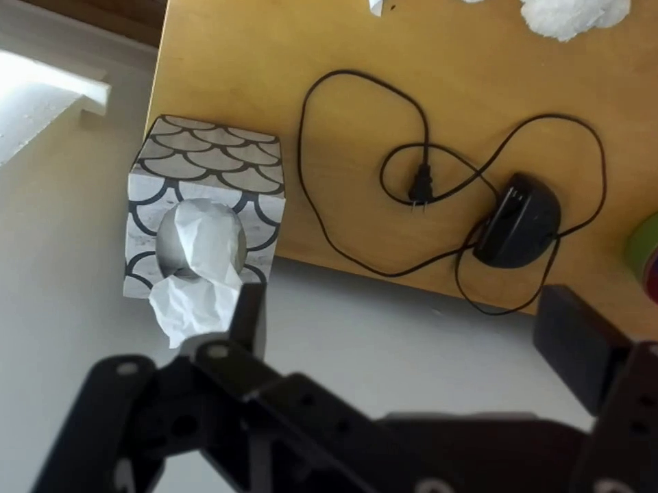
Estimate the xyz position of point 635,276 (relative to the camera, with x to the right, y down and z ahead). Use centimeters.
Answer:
(35.4, 3.5, 60.2)

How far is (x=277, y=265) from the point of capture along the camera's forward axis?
0.580 m

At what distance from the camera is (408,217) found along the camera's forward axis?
1.783 feet

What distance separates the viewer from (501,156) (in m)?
0.522

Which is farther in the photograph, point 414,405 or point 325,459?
point 414,405

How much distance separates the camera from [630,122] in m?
0.522

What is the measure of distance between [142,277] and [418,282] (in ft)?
1.059

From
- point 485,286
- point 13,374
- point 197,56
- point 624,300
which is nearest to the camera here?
point 13,374

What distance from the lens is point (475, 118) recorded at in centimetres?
49.5

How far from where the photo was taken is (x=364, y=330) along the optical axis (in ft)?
1.776

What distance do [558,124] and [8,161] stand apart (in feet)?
1.790

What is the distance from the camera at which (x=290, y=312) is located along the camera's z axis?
52.1 centimetres

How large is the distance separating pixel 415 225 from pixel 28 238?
391 millimetres

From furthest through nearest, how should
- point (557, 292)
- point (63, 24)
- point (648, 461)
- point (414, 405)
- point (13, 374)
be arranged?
point (63, 24) > point (414, 405) > point (13, 374) > point (557, 292) > point (648, 461)

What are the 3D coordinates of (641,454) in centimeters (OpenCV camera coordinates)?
(4.7, 3.2, 7.9)

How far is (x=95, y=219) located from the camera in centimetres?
54.0

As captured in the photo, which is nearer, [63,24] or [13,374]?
[13,374]

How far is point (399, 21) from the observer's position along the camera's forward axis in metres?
0.436

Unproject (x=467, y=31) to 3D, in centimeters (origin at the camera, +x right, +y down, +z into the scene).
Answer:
(12.1, -18.9, 45.0)

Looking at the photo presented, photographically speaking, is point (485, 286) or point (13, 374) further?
point (485, 286)

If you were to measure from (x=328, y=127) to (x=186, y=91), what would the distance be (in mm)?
134

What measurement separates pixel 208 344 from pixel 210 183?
25.9cm

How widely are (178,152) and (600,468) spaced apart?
0.365 meters
